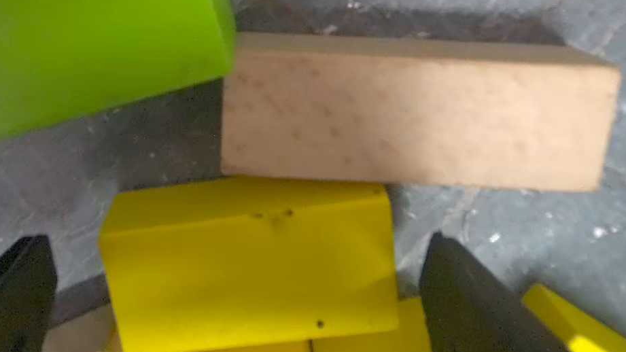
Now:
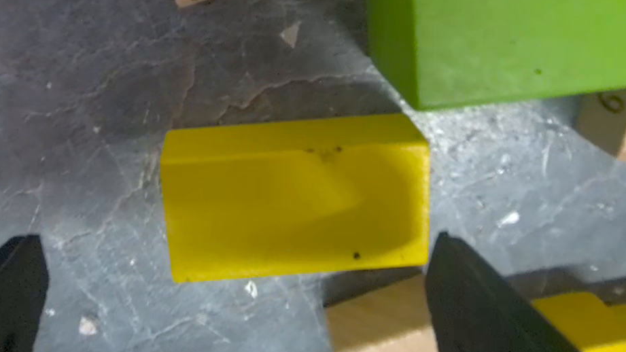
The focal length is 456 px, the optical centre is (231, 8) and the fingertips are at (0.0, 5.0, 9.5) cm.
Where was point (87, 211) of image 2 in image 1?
out of view
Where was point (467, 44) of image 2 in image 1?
out of view
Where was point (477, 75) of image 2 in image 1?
out of view
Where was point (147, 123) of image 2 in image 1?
out of view
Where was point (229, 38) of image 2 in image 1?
out of view
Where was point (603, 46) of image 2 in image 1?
[56, 67]
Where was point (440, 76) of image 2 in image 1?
out of view
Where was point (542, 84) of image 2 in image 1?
[2, 121]
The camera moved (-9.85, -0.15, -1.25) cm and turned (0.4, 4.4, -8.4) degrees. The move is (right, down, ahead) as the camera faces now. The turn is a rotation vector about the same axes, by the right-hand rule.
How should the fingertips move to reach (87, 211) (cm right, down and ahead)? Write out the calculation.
Same point in image 1: out of view, so can't triangulate
Depth by eye ~ 11.6 cm
Right of the camera ~ -3.7 cm
Down from the camera ~ 4.9 cm
From the fingertips = (right, down, depth) - fingertips = (-3.7, 4.9, 11.6) - (0.0, 5.0, 9.5) = (-3.7, -0.1, 2.1) cm
Would the fingertips close on that exact spot? no
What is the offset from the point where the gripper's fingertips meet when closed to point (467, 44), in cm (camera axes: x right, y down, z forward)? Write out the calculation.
Same point in image 1: out of view, so can't triangulate
Depth by eye ~ 8.0 cm
Right of the camera = (x - centre x) * depth / focal length = (467 - 231) * 8.0 / 456 = 4.1 cm
Down from the camera = (y - centre y) * depth / focal length = (44 - 8) * 8.0 / 456 = 0.6 cm
From the fingertips = (right, down, depth) - fingertips = (4.1, 0.6, 8.0) - (0.0, 5.0, 9.5) = (4.1, -4.4, -1.5) cm
Would the fingertips close on that exact spot? no
